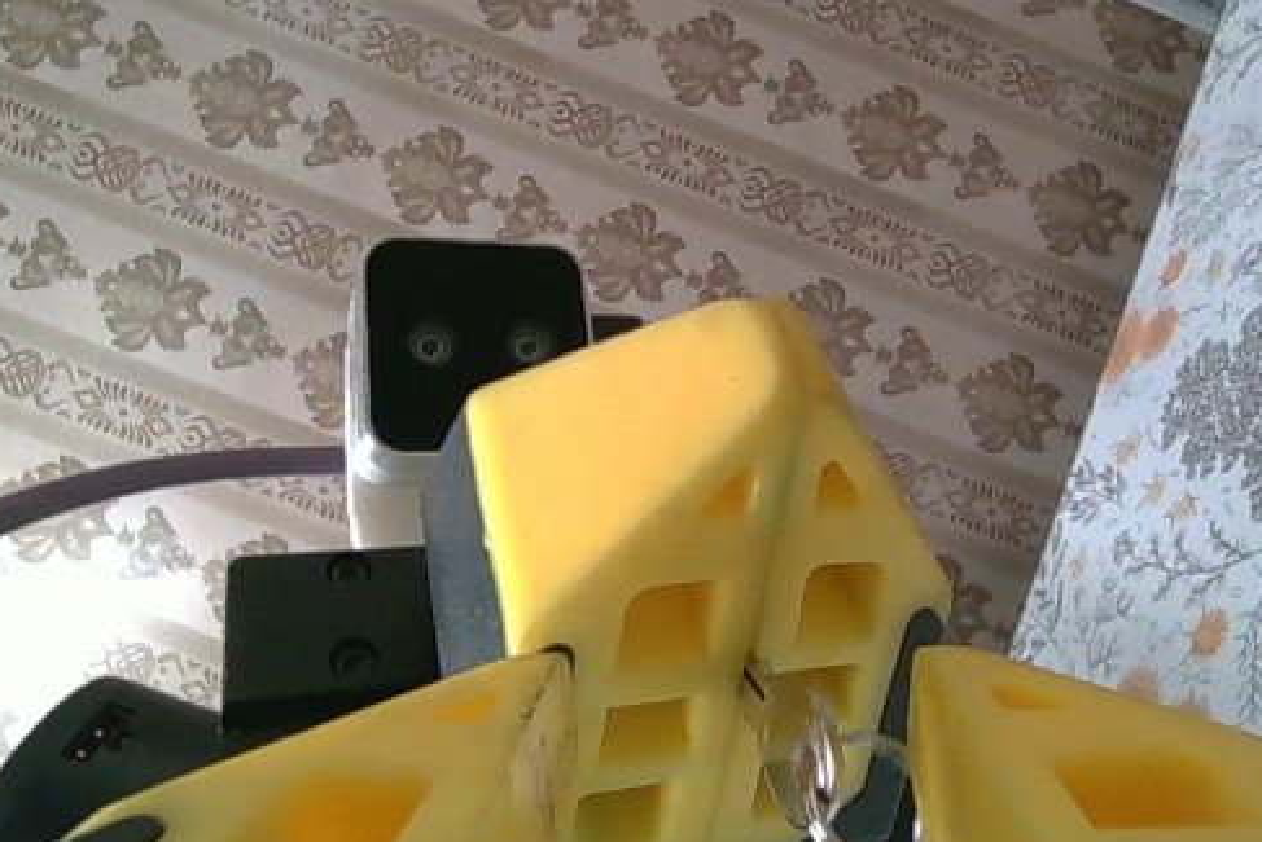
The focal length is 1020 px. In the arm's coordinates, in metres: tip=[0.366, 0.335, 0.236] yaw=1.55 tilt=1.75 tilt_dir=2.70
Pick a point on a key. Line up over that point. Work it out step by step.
Key: at (789, 734)
Where the gripper would land: (743, 695)
Gap right in the picture ≈ -0.006 m (as if seen from straight overhead; perspective puts the point's pixel right of the landing spot)
Gap up in the picture ≈ 0.012 m (as if seen from straight overhead; perspective puts the point's pixel below the landing spot)
Picture right, in the arm's axes = (cos(yaw), sin(yaw)) = (cos(1.55), sin(1.55)) = (0.021, 1.000)
Picture up, in the arm's axes = (-sin(yaw), cos(yaw)) = (-1.000, 0.021)
Move = gap right * picture right + gap up * picture up = -0.006 * (0.021, 1.000) + 0.012 * (-1.000, 0.021) = (-0.012, -0.006) m
Goal = tip + move = (0.366, 0.335) + (-0.012, -0.006) = (0.354, 0.329) m
Length of the move = sqrt((-0.012)^2 + (-0.006)^2) = 0.013 m
Already lined up (within 0.02 m)? 0.013 < 0.02, so yes
